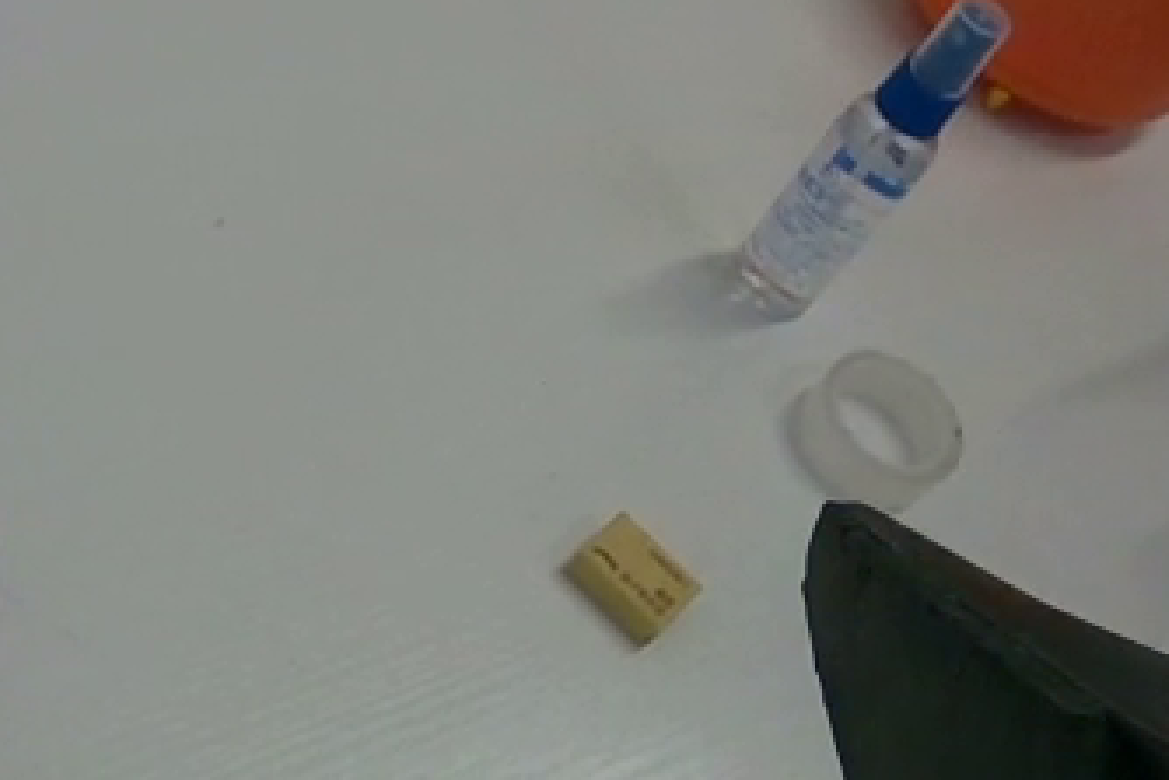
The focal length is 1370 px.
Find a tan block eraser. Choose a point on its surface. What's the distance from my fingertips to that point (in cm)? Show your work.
Where the fingertips would meet: pixel (390, 529), depth: about 14.9 cm
Tan block eraser: pixel (631, 578), depth: about 38.1 cm
Forward = object depth - fingertip depth = 38.1 - 14.9 = 23.2 cm
Right of the fingertips: about 5.8 cm
Down from the fingertips: about 3.9 cm
Distance = sqrt(forward^2 + right^2 + down^2) = sqrt(23.2^2 + 5.8^2 + 3.9^2) = 24.2 cm
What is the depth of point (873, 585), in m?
0.128
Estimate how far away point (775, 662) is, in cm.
39.4
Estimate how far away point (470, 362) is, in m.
0.421
